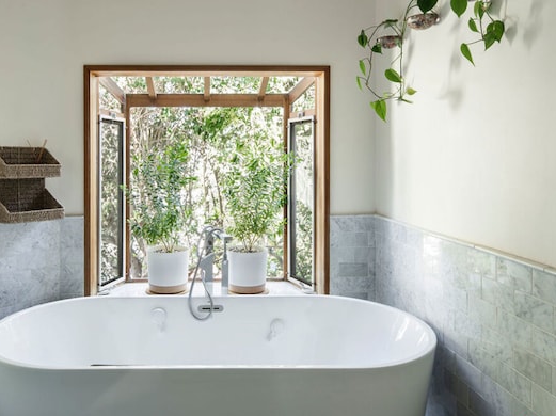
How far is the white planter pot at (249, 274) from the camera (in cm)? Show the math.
Opposite edges: (244, 249), (244, 294)
Physical span ≈ 29.4 cm
Apparent span = 294 − 249 = 45 px
Focal length ≈ 440 px
Depth = focal length × physical span ÷ apparent span = 440 × 29.4 ÷ 45 = 287.5 cm
